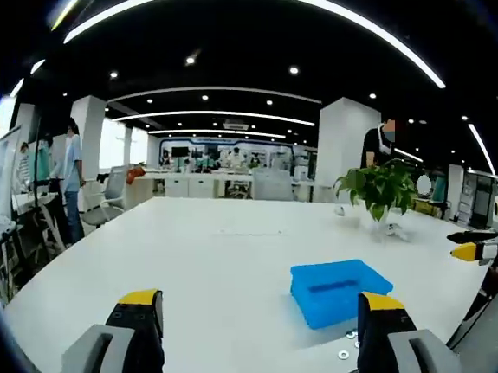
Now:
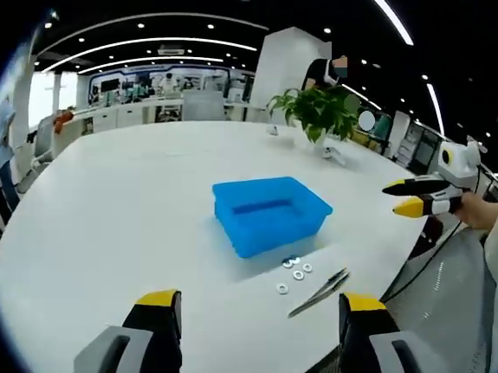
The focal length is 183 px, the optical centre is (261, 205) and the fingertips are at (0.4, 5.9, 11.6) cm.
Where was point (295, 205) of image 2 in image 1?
[362, 285]
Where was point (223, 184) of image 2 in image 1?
[300, 267]
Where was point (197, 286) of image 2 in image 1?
[269, 349]
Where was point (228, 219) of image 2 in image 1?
[303, 297]
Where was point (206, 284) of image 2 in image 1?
[277, 348]
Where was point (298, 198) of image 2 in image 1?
[364, 278]
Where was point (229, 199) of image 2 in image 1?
[305, 279]
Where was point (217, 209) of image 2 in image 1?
[294, 288]
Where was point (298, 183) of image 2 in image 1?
[365, 265]
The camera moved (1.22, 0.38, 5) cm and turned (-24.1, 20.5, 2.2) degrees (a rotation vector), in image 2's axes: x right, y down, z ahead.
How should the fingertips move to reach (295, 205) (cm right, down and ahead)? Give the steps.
In image 1: (362, 285)
Lens distortion: too large to triangulate
Estimated depth ≈ 35.5 cm
Right of the camera = (x - centre x) × depth / focal length = (295 - 261) × 35.5 / 183 = 6.6 cm
Down from the camera = (y - centre y) × depth / focal length = (205 - 205) × 35.5 / 183 = 0.0 cm
Offset = (right, down, depth) - fingertips = (6.6, 0.0, 35.5) - (0.4, 5.9, 11.6) = (6.2, -5.9, 23.9) cm
Between the fingers? no
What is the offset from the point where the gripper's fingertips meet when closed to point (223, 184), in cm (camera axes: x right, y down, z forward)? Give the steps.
In image 1: (300, 267)
Lens distortion: too large to triangulate
Estimated depth ≈ 28.4 cm
Right of the camera = (x - centre x) × depth / focal length = (223 - 261) × 28.4 / 183 = -5.9 cm
Down from the camera = (y - centre y) × depth / focal length = (184 - 205) × 28.4 / 183 = -3.3 cm
Offset = (right, down, depth) - fingertips = (-5.9, -3.3, 28.4) - (0.4, 5.9, 11.6) = (-6.3, -9.2, 16.8) cm
Between the fingers? no
